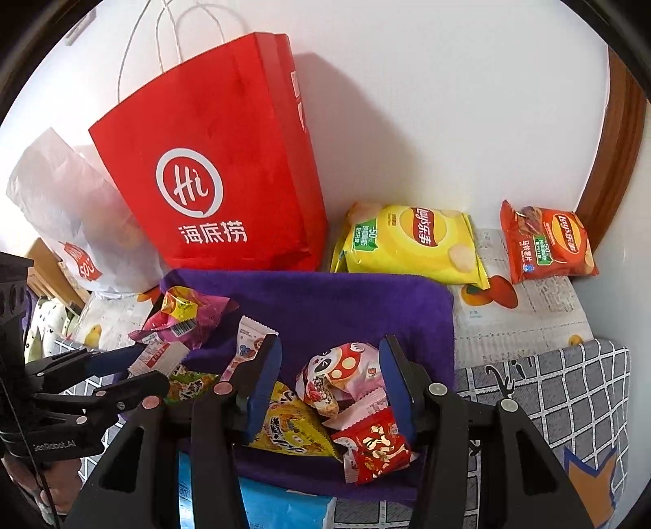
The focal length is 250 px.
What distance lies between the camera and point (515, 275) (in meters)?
0.267

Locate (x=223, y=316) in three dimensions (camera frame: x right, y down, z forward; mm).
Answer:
(-127, 47, 277)

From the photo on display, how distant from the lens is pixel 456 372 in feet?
0.666

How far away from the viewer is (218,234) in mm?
258

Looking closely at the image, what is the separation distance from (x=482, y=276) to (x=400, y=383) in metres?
0.240

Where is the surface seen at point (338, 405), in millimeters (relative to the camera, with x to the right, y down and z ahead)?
(6, 95, 167)

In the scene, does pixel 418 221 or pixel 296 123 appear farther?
pixel 418 221

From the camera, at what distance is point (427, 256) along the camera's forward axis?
0.268m

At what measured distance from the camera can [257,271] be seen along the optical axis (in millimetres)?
282

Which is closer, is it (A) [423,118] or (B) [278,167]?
(B) [278,167]

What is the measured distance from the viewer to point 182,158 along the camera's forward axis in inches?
7.29

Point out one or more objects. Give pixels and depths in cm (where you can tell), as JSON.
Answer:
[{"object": "panda packet", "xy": [346, 374], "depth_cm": 17.0}, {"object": "yellow triangular packet", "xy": [293, 427], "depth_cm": 14.7}, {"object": "red packet", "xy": [379, 448], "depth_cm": 13.6}, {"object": "white bag", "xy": [69, 212]}, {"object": "red paper bag", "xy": [228, 171], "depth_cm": 19.5}]

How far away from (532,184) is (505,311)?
206 mm

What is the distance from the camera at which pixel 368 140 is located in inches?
10.60

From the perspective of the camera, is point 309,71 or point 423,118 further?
point 423,118

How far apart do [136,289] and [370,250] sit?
369mm

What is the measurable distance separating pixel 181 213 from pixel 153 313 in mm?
133

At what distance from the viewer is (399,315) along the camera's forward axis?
0.806 feet
